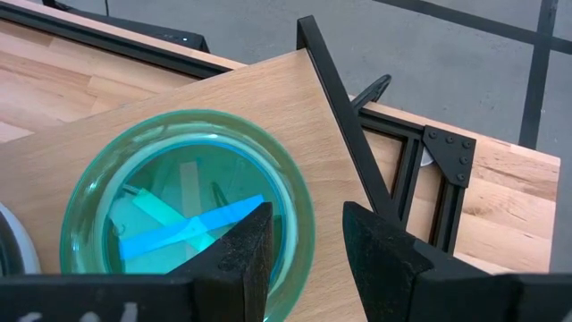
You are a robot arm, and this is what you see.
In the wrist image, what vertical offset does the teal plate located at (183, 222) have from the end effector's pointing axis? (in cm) 5.0 centimetres down.
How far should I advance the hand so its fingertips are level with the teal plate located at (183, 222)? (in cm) Approximately 7.3 centimetres.
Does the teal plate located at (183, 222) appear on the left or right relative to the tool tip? Left.
